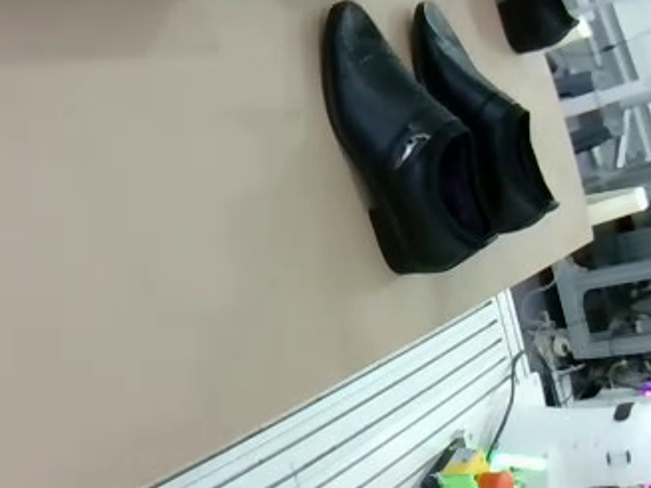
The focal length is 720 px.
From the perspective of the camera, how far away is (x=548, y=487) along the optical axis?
94.4 cm

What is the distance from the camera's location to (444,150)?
0.677m

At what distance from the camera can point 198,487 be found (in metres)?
0.655

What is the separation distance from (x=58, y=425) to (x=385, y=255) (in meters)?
0.364

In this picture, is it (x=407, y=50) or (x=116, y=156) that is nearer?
(x=116, y=156)

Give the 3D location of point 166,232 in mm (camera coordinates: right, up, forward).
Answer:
(-115, 9, 517)

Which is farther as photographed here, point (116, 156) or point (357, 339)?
point (357, 339)

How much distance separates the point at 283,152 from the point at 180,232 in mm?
136

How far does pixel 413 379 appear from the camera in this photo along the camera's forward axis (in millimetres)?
912

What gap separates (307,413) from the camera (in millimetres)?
771

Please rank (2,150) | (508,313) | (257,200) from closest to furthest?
(2,150)
(257,200)
(508,313)

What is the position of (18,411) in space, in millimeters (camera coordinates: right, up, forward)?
(-188, -102, 409)

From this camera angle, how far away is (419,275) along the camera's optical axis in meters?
0.730

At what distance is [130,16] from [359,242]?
287mm

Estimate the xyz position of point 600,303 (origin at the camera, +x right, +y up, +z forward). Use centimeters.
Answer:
(106.4, -21.1, 265.7)

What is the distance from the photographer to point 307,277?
2.012ft

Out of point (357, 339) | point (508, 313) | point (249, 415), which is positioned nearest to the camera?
point (249, 415)

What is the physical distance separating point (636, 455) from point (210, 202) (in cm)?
65.5

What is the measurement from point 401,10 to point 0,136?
20.19 inches

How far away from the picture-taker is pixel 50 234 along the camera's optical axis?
449 mm

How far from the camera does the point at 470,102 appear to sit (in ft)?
2.523

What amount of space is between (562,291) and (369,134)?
2207 millimetres

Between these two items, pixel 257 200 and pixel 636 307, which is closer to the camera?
pixel 257 200
